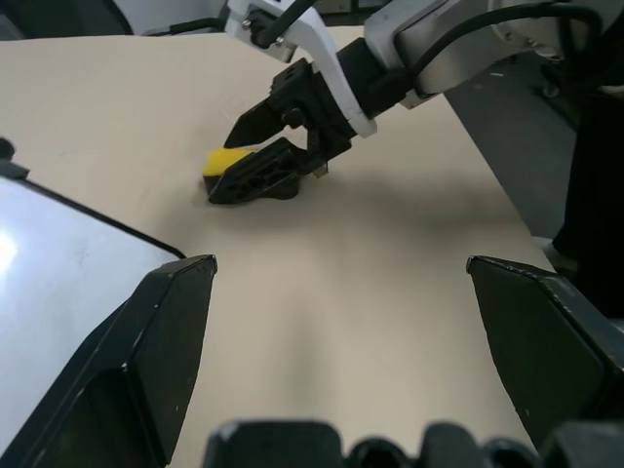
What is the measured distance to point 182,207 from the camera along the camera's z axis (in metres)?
0.313

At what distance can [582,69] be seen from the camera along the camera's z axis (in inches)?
8.61

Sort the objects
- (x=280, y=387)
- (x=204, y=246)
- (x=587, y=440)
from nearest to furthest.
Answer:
1. (x=587, y=440)
2. (x=280, y=387)
3. (x=204, y=246)

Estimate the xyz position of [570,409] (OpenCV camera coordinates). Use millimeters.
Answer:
(44, 30, 64)

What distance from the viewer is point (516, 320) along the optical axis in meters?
0.081

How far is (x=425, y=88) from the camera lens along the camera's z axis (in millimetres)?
245

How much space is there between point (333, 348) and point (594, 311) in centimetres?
16.4

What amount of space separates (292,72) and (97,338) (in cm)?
23.4

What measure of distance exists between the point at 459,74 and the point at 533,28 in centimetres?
4.3

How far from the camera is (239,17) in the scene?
21.5 cm

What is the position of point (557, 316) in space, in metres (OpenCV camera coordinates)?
(0.043, 0.014, 0.068)

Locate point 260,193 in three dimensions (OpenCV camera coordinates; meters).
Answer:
(-0.039, -0.032, 0.297)

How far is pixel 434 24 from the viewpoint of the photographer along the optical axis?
218mm

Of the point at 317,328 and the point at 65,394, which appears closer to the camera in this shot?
the point at 65,394

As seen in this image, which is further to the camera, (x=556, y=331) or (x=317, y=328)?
(x=317, y=328)

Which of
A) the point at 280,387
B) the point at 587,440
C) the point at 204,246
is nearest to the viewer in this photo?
the point at 587,440

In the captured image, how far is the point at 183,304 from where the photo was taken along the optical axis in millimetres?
78

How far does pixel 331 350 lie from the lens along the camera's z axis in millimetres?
216

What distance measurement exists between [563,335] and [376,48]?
213mm

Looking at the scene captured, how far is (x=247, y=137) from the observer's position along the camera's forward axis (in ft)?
0.962

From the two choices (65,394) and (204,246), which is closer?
(65,394)

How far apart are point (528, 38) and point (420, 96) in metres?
0.067

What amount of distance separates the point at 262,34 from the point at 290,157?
81 millimetres
